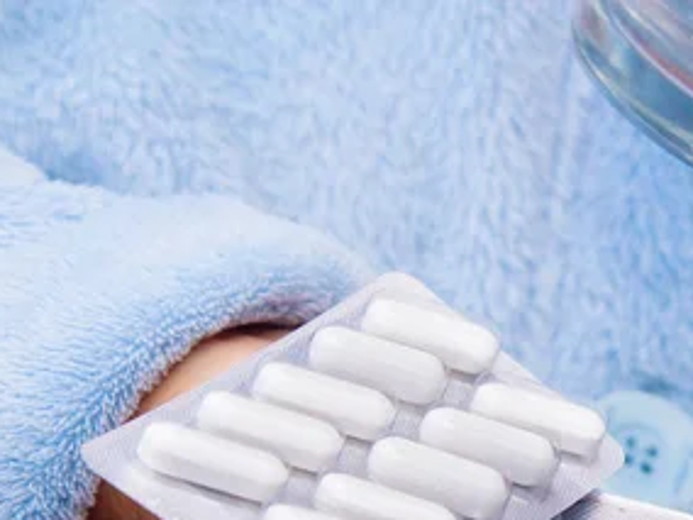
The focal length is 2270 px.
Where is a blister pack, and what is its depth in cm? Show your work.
Position in the image: (362, 455)
Opposite edges: (98, 474), (606, 430)
Size in the image = sqrt((606 - 98)^2 + (474 - 430)^2) = 510 px
Actual size: about 7.2 cm
Distance = focal length * actual size / size in the image = 2270 * 7.2 / 510 = 32.0 cm
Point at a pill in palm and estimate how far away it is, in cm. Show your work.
Position in the image: (213, 462)
Opposite edges: (140, 440), (286, 482)
Size in the image = sqrt((286 - 140)^2 + (482 - 440)^2) = 152 px
Actual size: about 2.1 cm
Distance = focal length * actual size / size in the image = 2270 * 2.1 / 152 = 31.4 cm
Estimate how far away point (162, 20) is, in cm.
40.9
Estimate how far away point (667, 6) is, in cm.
38.7
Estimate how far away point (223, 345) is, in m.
0.355
